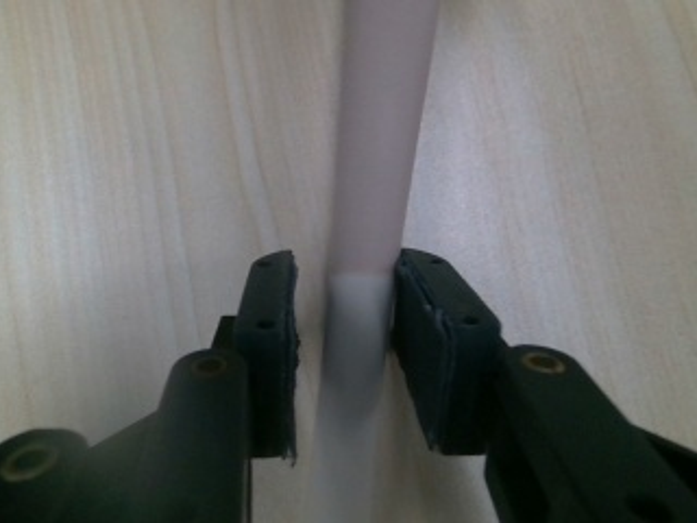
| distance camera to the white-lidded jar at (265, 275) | not visible |
